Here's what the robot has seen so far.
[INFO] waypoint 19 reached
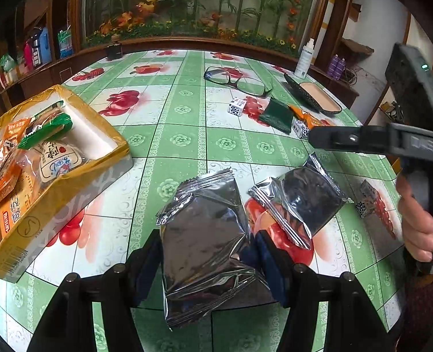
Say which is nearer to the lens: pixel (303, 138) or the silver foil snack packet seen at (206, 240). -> the silver foil snack packet seen at (206, 240)
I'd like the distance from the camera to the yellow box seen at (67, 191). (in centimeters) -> about 9.7 centimeters
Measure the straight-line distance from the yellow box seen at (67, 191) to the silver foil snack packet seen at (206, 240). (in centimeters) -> about 10.8 centimeters
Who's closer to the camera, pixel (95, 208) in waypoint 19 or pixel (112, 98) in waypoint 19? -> pixel (95, 208) in waypoint 19
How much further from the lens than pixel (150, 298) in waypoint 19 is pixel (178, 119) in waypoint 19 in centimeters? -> about 12.7 centimeters
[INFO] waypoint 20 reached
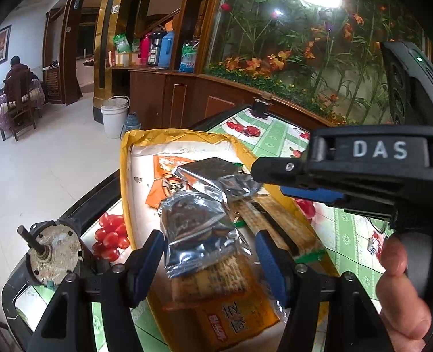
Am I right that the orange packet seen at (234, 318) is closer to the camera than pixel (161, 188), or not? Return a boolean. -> true
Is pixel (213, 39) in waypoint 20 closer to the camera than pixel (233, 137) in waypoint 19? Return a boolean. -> false
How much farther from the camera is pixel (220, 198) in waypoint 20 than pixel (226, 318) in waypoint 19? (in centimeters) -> 6.5 centimeters
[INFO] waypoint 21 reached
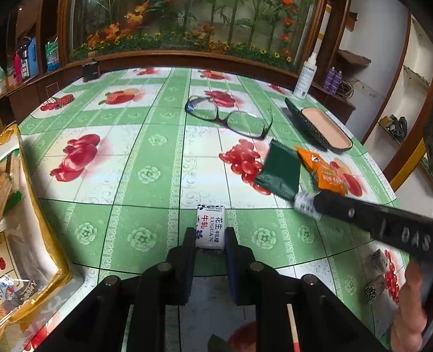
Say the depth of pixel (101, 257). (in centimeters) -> about 10.3 centimeters
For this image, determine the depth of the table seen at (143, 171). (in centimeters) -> about 17.0 centimeters
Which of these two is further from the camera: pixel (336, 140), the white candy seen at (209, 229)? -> pixel (336, 140)
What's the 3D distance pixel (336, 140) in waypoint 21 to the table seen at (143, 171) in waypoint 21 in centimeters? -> about 35.5 centimeters
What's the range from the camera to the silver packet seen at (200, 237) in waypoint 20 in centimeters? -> about 11.9 centimeters
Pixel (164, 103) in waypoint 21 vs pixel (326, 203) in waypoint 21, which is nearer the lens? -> pixel (326, 203) in waypoint 21
